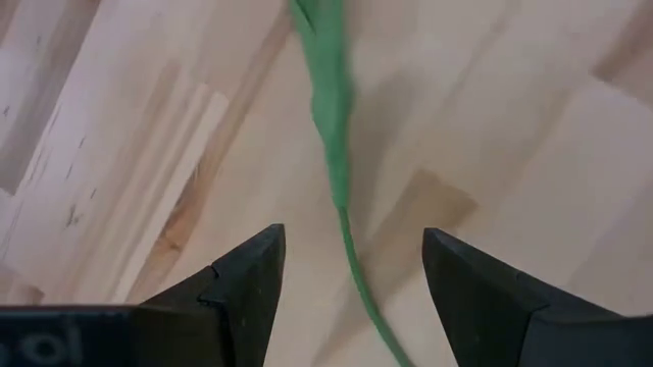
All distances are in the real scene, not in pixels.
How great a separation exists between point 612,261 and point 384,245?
0.100m

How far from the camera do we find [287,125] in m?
0.161

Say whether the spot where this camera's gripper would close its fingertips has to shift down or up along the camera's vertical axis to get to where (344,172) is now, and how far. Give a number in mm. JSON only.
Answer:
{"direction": "up", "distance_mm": 25}

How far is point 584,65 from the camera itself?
140mm

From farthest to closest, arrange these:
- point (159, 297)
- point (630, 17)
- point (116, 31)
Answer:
point (116, 31) → point (630, 17) → point (159, 297)

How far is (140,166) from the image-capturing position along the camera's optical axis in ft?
0.571

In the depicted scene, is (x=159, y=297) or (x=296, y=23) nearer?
(x=159, y=297)

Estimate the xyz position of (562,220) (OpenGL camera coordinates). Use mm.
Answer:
(105, -15, -146)

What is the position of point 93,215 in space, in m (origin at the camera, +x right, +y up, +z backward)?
(-0.130, -0.016, -0.181)

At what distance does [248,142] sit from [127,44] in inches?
3.26

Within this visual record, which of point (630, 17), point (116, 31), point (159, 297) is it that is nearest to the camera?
point (159, 297)

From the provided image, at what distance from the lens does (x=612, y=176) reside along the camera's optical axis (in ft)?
0.466

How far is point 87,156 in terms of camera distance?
0.584 ft

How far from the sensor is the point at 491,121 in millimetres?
147

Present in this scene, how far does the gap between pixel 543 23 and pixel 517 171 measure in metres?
0.064

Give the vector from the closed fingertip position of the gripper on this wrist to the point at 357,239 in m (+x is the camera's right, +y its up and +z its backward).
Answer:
(0.004, -0.007, -0.051)

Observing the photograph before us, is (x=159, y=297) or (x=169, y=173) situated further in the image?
(x=169, y=173)

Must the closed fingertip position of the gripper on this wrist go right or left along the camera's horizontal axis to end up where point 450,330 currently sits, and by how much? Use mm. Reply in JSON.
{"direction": "right", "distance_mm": 23}

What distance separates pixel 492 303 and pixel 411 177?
8.9 centimetres

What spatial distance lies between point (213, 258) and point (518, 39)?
0.584 ft

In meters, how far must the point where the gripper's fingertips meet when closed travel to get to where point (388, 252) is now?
0.054

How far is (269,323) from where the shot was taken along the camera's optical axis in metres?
0.090

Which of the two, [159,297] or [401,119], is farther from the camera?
[401,119]

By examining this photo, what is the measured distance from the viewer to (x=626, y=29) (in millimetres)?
136

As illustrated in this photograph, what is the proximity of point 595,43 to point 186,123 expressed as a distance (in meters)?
0.190

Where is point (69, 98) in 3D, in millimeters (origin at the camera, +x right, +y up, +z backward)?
(-140, 48, -177)

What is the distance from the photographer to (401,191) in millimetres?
156
